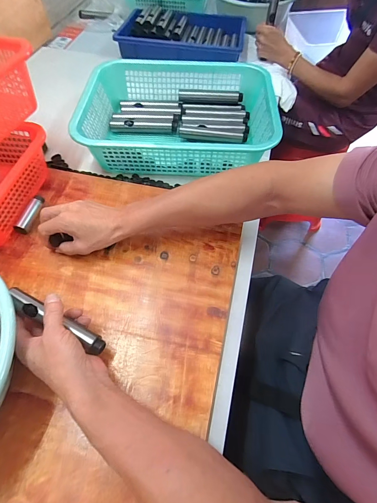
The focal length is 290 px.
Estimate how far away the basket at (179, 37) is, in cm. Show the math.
Edges: (114, 32), (244, 37)
Physical size ≈ 40.0 cm
Size in pixels = √((244 − 114)² + (37 − 32)²) = 130 px
Depth = focal length × physical size ÷ size in pixels = 290 × 40.0 ÷ 130 = 89.2 cm
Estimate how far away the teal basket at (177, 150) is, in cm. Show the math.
Edges: (68, 123), (282, 130)
Physical size ≈ 45.5 cm
Size in pixels = √((282 − 68)² + (130 − 123)²) = 214 px
Depth = focal length × physical size ÷ size in pixels = 290 × 45.5 ÷ 214 = 61.7 cm
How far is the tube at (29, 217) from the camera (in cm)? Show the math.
Edges: (41, 196), (20, 232)
Physical size ≈ 7.3 cm
Size in pixels = √((41 − 20)² + (232 − 196)²) = 42 px
Depth = focal length × physical size ÷ size in pixels = 290 × 7.3 ÷ 42 = 50.4 cm
